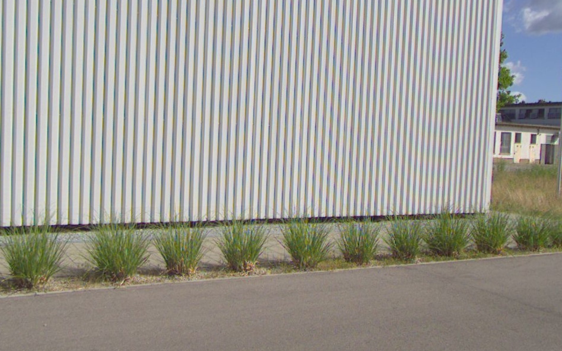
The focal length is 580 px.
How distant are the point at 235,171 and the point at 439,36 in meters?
4.86

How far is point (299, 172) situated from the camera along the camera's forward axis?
9632 mm

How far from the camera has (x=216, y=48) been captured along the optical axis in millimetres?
8606

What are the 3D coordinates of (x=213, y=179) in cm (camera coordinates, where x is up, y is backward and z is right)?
(-5, -877, -103)

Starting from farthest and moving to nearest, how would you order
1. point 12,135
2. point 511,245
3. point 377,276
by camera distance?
point 511,245 → point 12,135 → point 377,276

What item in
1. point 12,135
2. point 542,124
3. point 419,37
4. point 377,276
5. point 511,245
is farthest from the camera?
point 542,124

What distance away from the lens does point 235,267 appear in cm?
618

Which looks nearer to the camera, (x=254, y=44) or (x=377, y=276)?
(x=377, y=276)

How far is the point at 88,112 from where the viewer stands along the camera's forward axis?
7.60m

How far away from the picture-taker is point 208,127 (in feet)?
28.3

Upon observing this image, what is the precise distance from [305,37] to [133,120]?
10.6ft

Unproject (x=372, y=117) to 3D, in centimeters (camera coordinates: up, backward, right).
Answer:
(97, -1043, 156)

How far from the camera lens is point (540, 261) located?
7.91 meters

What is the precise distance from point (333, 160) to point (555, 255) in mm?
3466

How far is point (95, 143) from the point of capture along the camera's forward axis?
7645 millimetres

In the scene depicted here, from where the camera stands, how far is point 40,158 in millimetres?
7274

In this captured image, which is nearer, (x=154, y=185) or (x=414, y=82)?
(x=154, y=185)

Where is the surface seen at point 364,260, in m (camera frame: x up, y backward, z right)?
(-0.97, -7.11, 0.96)

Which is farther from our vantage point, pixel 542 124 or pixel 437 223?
pixel 542 124

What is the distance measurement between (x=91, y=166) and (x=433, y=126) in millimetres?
6485

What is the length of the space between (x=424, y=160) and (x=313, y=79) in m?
2.89

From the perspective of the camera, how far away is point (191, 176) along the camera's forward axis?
855 centimetres

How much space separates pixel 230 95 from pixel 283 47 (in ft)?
4.07
